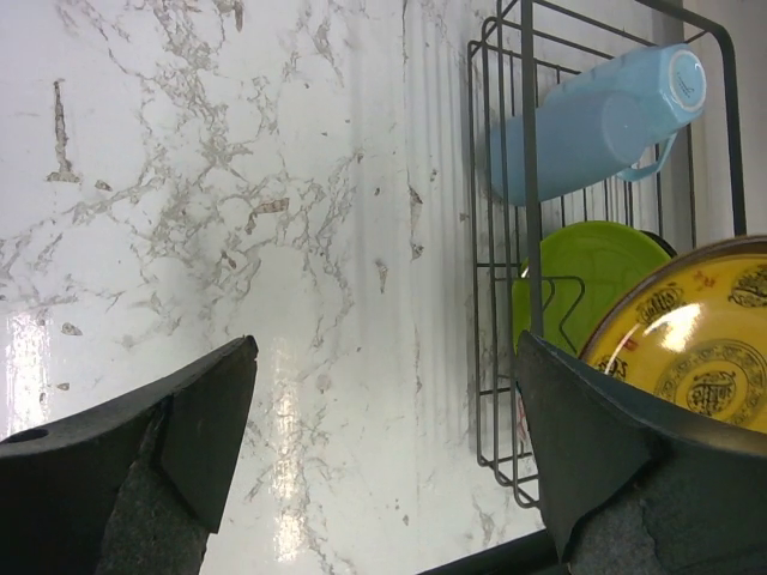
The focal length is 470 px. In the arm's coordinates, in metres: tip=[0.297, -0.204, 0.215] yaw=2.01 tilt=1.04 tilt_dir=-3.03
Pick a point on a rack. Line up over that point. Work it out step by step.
Rack: pixel (499, 410)
Going straight down, the gripper lands at: (249, 336)
Error right in the image ≈ 0.225 m
Error up in the image ≈ -0.073 m
Image right, in the arm's axes = (cos(yaw), sin(yaw)) = (cos(2.01), sin(2.01)) = (-0.425, 0.905)
Image up, in the arm's axes = (-sin(yaw), cos(yaw)) = (-0.905, -0.425)
Move = error right × image right + error up × image up = 0.225 × (-0.425, 0.905) + (-0.073) × (-0.905, -0.425) = (-0.030, 0.235) m
Goal = tip + move = (0.297, -0.204) + (-0.030, 0.235) = (0.267, 0.031) m
Length of the move = √((-0.030)² + 0.235²) = 0.237 m
Lined up before the move (within 0.02 m)? 0.237 ≥ 0.02, so no
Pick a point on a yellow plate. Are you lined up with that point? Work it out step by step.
Yellow plate: pixel (683, 338)
Going straight down, the gripper lands at: (249, 336)
Error right in the image ≈ 0.147 m
Error up in the image ≈ 0.000 m
Image right, in the arm's axes = (cos(yaw), sin(yaw)) = (cos(2.01), sin(2.01)) = (-0.425, 0.905)
Image up, in the arm's axes = (-sin(yaw), cos(yaw)) = (-0.905, -0.425)
Move = error right × image right + error up × image up = 0.147 × (-0.425, 0.905) + 0.000 × (-0.905, -0.425) = (-0.062, 0.133) m
Goal = tip + move = (0.297, -0.204) + (-0.062, 0.133) = (0.235, -0.071) m
Length of the move = √((-0.062)² + 0.133²) = 0.147 m
Lined up (within 0.02 m)? 0.147 ≥ 0.02, so no
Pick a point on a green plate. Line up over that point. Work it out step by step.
Green plate: pixel (608, 254)
Going straight down, the gripper lands at: (249, 336)
Error right in the image ≈ 0.242 m
Error up in the image ≈ 0.059 m
Image right, in the arm's axes = (cos(yaw), sin(yaw)) = (cos(2.01), sin(2.01)) = (-0.425, 0.905)
Image up, in the arm's axes = (-sin(yaw), cos(yaw)) = (-0.905, -0.425)
Move = error right × image right + error up × image up = 0.242 × (-0.425, 0.905) + 0.059 × (-0.905, -0.425) = (-0.156, 0.194) m
Goal = tip + move = (0.297, -0.204) + (-0.156, 0.194) = (0.141, -0.010) m
Length of the move = √((-0.156)² + 0.194²) = 0.249 m
Lined up before the move (within 0.02 m)? 0.249 ≥ 0.02, so no
